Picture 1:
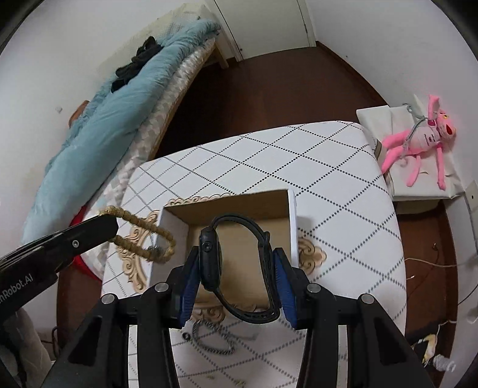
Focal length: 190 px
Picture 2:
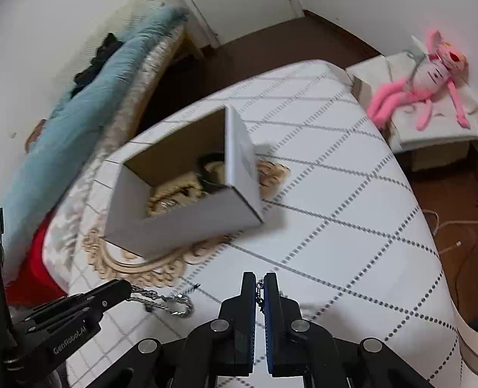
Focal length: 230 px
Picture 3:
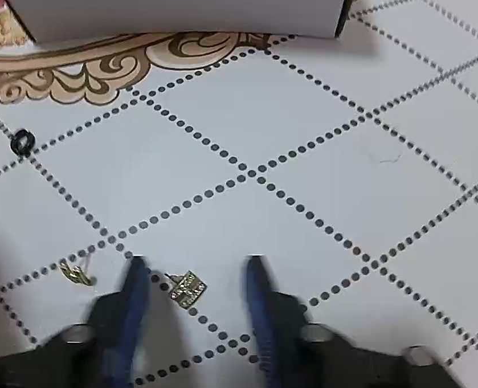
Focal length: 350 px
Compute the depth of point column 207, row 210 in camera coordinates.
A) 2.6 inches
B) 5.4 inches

B)

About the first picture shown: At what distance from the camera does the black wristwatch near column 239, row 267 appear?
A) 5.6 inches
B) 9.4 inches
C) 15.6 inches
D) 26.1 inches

B)

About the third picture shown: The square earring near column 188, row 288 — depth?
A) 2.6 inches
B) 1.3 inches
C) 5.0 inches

C)

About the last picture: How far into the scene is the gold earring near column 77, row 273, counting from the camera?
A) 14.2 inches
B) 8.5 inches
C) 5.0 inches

C)

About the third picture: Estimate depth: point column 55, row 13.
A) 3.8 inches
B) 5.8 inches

B)

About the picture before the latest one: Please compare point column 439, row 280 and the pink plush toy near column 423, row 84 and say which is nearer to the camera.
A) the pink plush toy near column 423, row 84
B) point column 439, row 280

B)

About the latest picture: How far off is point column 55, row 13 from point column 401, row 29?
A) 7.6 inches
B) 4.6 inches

A)

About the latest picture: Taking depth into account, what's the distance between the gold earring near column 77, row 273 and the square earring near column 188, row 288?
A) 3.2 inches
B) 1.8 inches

B)

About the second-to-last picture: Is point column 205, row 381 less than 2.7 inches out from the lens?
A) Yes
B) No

A)

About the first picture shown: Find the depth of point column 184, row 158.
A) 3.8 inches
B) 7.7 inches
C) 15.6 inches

C)

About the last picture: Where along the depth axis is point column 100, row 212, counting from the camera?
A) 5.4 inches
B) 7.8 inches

A)

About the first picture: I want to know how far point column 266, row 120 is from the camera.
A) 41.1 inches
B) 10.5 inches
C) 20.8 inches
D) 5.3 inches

A)

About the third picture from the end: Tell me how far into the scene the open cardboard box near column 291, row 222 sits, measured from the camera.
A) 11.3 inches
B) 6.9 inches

B)

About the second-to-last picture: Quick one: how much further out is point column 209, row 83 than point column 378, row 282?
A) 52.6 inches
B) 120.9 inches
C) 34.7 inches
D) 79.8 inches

A)

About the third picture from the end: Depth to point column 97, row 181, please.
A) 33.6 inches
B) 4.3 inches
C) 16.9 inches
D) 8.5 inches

C)

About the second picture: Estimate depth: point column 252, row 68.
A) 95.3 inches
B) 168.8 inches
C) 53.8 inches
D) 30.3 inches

C)

